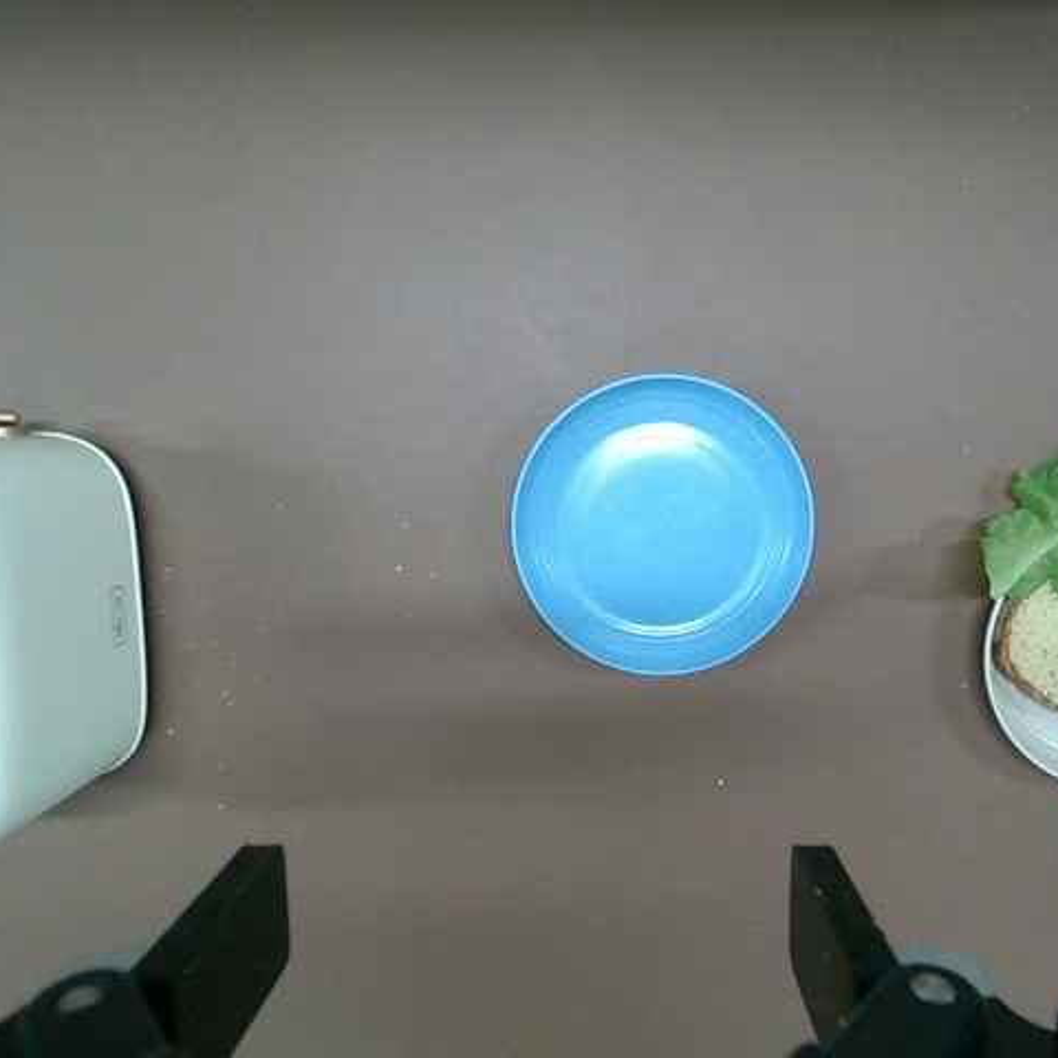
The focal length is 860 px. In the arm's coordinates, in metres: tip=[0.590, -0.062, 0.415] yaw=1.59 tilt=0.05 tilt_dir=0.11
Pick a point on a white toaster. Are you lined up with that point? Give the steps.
White toaster: pixel (18, 640)
Where the gripper would land: (578, 544)
Offset right in the image ~ -0.291 m
Offset up in the image ~ -0.025 m
Image right, in the arm's axes = (cos(yaw), sin(yaw)) = (cos(1.59), sin(1.59)) = (-0.019, 1.000)
Image up, in the arm's axes = (-sin(yaw), cos(yaw)) = (-1.000, -0.019)
Move = offset right * image right + offset up * image up = -0.291 * (-0.019, 1.000) + (-0.025) * (-1.000, -0.019) = (0.031, -0.291) m
New position = tip + move = (0.590, -0.062) + (0.031, -0.291) = (0.621, -0.353) m
Distance to move = sqrt(0.031**2 + (-0.291)**2) = 0.293 m
Lined up (within 0.02 m)? 0.293 >= 0.02, so no
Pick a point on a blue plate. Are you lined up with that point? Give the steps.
Blue plate: pixel (664, 521)
Where the gripper would land: (578, 544)
Offset right in the image ~ 0.058 m
Offset up in the image ~ 0.014 m
Image right, in the arm's axes = (cos(yaw), sin(yaw)) = (cos(1.59), sin(1.59)) = (-0.019, 1.000)
Image up, in the arm's axes = (-sin(yaw), cos(yaw)) = (-1.000, -0.019)
Move = offset right * image right + offset up * image up = 0.058 * (-0.019, 1.000) + 0.014 * (-1.000, -0.019) = (-0.015, 0.058) m
New position = tip + move = (0.590, -0.062) + (-0.015, 0.058) = (0.575, -0.004) m
Distance to move = sqrt((-0.015)**2 + 0.058**2) = 0.060 m
Lined up (within 0.02 m)? 0.060 >= 0.02, so no
